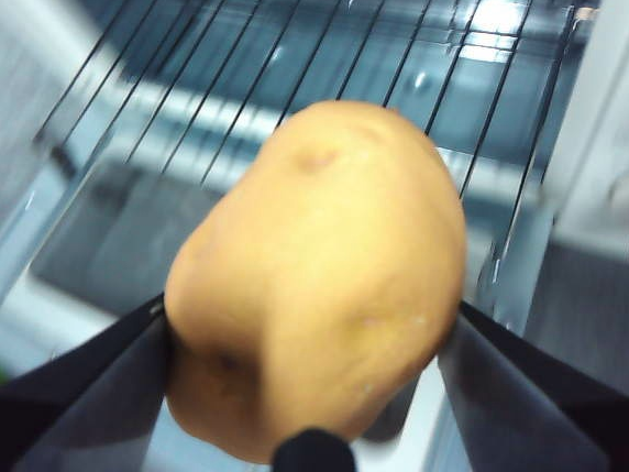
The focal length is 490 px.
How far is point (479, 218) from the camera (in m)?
0.250
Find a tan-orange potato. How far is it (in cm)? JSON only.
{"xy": [320, 275], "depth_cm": 8.8}
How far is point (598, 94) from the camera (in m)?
0.155
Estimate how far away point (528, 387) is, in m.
0.088
